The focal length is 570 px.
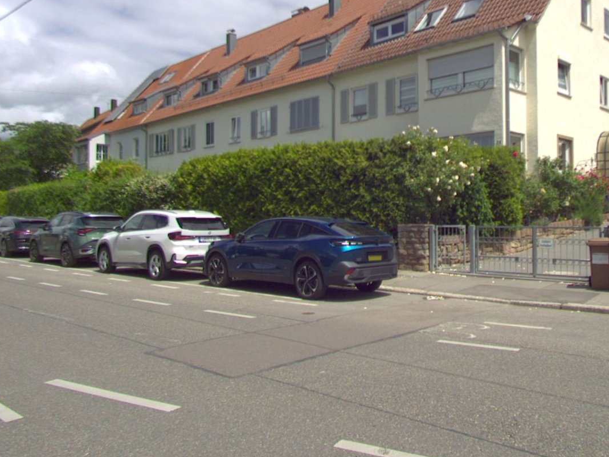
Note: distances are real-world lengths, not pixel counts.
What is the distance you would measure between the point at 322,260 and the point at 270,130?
21.1 m

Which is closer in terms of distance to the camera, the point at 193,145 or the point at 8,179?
the point at 193,145

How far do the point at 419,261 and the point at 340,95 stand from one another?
14499mm

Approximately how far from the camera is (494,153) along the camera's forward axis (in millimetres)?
15996

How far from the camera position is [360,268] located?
396 inches

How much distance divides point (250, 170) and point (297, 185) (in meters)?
1.87

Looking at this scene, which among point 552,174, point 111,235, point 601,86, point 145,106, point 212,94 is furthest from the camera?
point 145,106

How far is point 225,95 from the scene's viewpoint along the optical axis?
34.0 meters

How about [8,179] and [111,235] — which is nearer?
[111,235]

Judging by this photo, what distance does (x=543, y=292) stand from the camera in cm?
1011

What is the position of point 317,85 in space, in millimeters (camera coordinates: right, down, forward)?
(648, -6772, 27447)

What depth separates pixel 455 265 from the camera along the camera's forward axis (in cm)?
1385

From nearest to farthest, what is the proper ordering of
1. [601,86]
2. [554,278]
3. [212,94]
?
1. [554,278]
2. [601,86]
3. [212,94]

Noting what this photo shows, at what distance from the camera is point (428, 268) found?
43.2ft

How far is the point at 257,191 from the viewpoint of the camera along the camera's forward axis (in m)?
17.4

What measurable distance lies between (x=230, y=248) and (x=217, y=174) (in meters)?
6.83

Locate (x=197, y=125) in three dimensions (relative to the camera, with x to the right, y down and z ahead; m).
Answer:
(-6.57, -6.28, 36.22)

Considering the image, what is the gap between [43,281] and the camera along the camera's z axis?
46.6 ft

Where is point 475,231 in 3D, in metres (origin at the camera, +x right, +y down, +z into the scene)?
(3.81, 0.08, 12.34)

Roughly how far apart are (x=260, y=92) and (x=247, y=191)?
14.2m

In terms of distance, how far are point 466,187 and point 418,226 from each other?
163 cm

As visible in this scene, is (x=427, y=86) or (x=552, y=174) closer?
(x=552, y=174)

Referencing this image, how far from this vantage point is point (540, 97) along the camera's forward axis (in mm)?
18671
